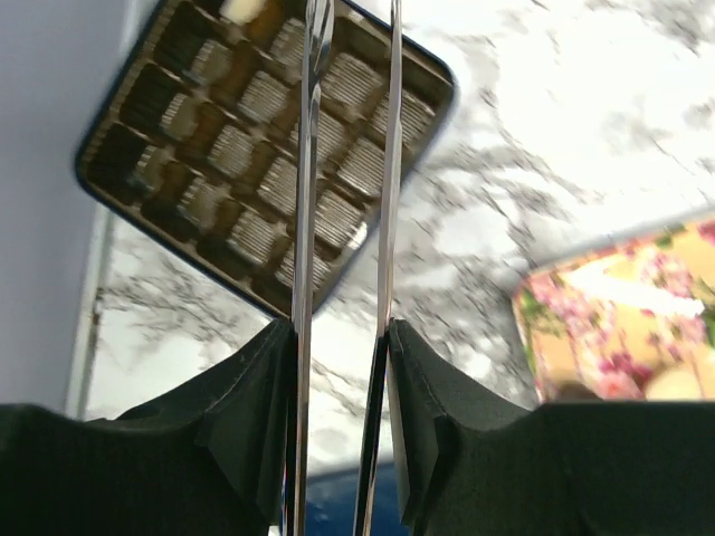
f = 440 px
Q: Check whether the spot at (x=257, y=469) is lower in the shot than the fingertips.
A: yes
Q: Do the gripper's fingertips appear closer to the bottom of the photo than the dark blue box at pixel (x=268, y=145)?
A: yes
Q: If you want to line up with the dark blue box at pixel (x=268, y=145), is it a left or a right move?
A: left
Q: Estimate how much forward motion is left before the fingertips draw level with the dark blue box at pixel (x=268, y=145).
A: about 7.3 inches
